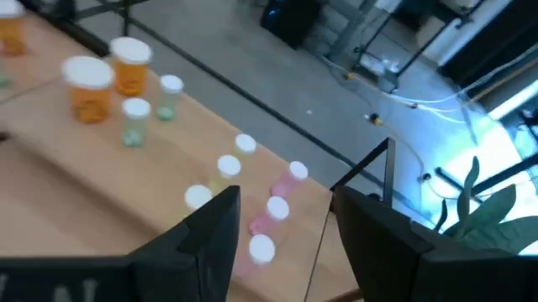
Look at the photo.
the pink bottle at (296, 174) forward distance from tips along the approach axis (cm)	21
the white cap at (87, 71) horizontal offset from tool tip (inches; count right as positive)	-8
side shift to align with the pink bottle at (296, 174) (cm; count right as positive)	+3
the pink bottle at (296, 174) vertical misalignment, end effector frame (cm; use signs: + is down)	+10
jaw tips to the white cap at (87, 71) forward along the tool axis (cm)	19
